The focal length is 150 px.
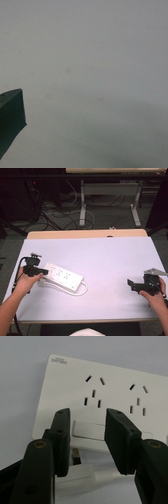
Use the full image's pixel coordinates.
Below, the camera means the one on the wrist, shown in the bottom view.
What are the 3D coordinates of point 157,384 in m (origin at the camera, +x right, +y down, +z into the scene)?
(0.075, -0.036, 0.157)

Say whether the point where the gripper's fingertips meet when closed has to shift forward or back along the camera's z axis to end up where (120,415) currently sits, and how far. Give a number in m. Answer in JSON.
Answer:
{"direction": "back", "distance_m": 0.018}

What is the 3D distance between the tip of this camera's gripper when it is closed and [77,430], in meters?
0.024

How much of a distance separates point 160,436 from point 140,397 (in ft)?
0.136

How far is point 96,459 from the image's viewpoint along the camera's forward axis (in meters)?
0.155

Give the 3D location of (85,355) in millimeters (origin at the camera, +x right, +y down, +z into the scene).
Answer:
(2, -77, 179)

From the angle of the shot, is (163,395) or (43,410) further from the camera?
(163,395)

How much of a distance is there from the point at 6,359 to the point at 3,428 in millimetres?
76

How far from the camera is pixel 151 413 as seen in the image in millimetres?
148

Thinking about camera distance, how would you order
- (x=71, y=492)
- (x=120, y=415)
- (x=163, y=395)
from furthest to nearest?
(x=163, y=395) → (x=71, y=492) → (x=120, y=415)

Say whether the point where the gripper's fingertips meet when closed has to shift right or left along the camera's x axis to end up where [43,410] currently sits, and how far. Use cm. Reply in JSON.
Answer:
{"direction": "left", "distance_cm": 4.1}

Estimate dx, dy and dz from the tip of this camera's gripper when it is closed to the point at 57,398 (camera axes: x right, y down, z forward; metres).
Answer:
(-0.029, -0.021, 0.025)

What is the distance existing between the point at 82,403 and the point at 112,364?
2.96 inches

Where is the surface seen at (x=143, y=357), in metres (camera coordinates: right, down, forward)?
(0.074, -0.077, 0.191)

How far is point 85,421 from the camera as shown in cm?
13.5

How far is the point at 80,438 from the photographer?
13.2cm

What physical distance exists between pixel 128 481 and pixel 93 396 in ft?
0.302

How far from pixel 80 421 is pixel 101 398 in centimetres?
3.1

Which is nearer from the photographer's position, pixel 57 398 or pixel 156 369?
pixel 57 398

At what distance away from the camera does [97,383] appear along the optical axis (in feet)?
0.480

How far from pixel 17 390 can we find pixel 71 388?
61mm

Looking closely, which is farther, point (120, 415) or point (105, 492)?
point (105, 492)

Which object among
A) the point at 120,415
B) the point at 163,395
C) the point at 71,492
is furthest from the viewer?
the point at 163,395

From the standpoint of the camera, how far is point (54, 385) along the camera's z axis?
13.9 centimetres

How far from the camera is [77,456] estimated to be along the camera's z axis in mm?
135

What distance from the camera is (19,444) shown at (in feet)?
0.479

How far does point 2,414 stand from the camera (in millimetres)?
149
